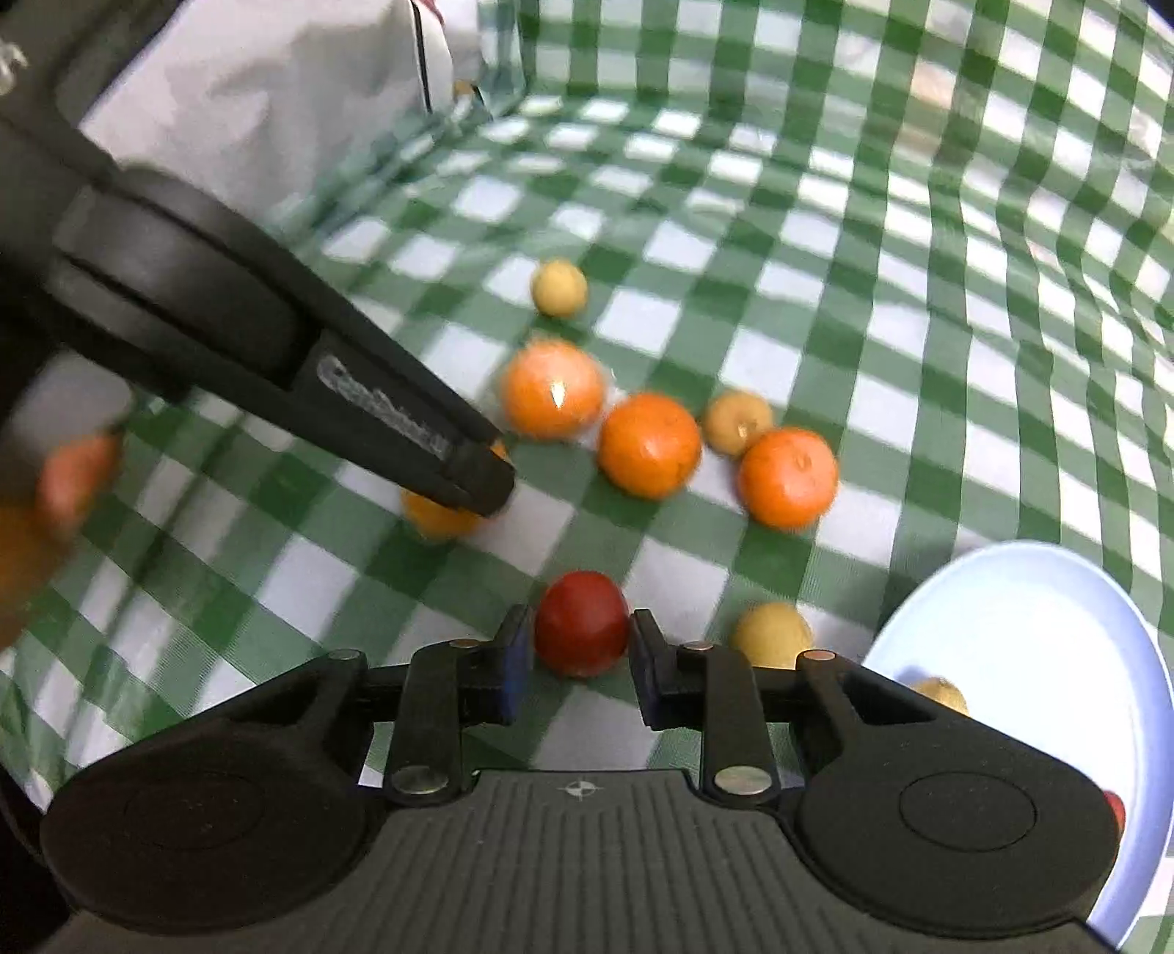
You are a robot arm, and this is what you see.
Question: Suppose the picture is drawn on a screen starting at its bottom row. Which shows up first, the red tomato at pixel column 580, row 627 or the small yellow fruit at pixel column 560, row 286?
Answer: the red tomato

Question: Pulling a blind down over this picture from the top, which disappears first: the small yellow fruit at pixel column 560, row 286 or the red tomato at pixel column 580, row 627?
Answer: the small yellow fruit

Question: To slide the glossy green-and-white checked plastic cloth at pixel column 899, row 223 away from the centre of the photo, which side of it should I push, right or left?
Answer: left

